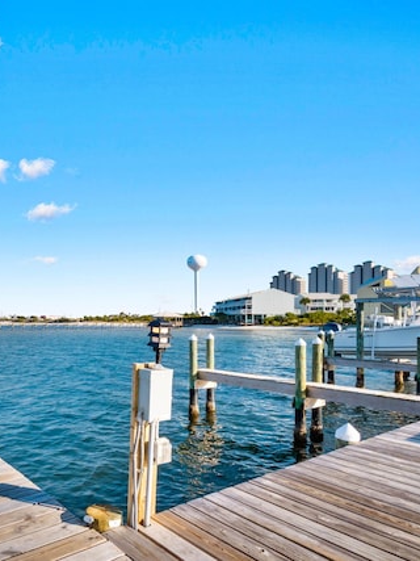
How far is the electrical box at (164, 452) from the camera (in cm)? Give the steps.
Edges: (164, 436), (163, 464)
Actual size ≈ 26.6 cm
Size in the image = √((164 - 163)² + (464 - 436)²) = 28 px
Focal length ≈ 440 px
Distance = focal length · actual size / size in the image = 440 · 26.6 / 28 = 418.0 cm
